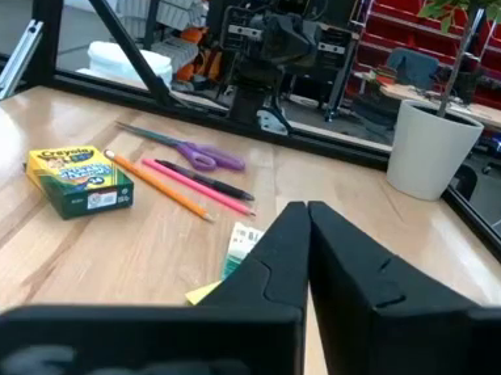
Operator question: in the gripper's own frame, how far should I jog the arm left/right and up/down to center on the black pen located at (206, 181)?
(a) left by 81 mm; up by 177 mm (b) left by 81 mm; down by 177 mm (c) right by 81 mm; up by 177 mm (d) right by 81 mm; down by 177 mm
b

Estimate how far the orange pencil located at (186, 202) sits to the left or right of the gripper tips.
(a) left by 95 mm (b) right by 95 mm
a

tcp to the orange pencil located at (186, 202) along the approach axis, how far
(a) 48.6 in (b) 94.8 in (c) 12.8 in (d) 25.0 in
c

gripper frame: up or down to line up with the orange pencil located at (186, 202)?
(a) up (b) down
b

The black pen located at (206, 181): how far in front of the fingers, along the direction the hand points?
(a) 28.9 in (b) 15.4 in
b

